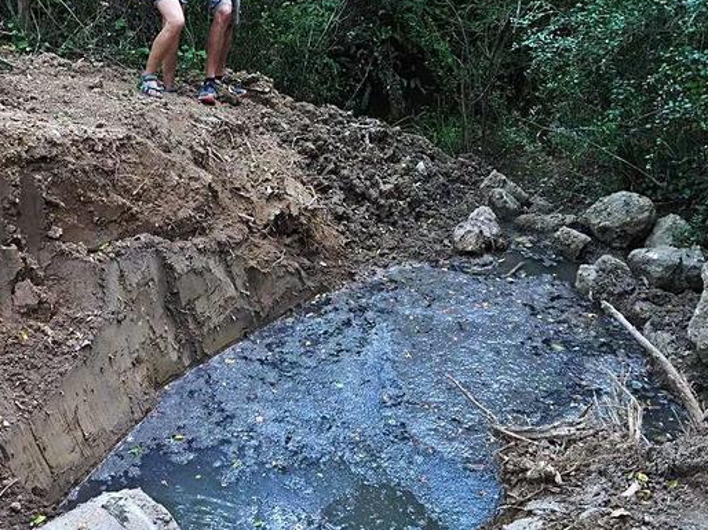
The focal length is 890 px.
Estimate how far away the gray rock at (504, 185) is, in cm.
673.0
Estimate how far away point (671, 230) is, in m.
5.719
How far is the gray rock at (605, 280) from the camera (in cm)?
541.0
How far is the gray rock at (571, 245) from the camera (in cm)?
594.9
